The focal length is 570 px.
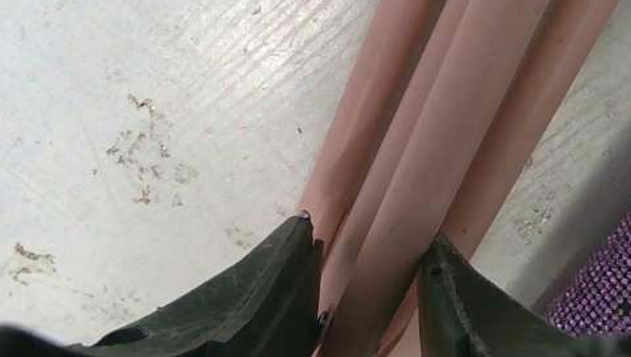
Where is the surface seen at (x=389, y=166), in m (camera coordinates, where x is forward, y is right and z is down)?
(0.127, 0.017, -0.003)

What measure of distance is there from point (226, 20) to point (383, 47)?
0.166 feet

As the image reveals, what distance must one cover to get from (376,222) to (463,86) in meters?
0.04

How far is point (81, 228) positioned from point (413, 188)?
0.14 metres

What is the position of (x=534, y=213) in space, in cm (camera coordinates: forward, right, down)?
(17.1, 6.9, 1.1)

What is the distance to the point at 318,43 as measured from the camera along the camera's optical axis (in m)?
0.16

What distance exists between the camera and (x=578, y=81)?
0.496 feet

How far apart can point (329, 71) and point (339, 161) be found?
1.17 inches

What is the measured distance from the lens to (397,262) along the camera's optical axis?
4.26 inches

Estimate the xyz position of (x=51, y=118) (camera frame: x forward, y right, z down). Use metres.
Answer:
(0.193, -0.084, -0.019)

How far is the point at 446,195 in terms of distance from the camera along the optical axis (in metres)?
0.12

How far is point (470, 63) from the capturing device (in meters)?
0.11

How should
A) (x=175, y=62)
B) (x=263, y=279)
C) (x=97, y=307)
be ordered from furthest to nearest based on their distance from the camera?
(x=97, y=307), (x=175, y=62), (x=263, y=279)

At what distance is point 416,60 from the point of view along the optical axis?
0.465ft

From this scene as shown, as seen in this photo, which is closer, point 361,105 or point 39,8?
point 361,105

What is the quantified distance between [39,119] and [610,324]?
0.603 ft

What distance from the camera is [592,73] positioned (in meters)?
0.15

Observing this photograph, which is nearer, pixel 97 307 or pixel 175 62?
pixel 175 62

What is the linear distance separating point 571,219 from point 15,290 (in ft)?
0.67

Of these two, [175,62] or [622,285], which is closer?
[622,285]

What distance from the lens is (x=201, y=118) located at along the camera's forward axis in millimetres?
181

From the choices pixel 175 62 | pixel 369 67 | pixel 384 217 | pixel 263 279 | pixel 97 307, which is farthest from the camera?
pixel 97 307

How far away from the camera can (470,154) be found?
0.11 meters
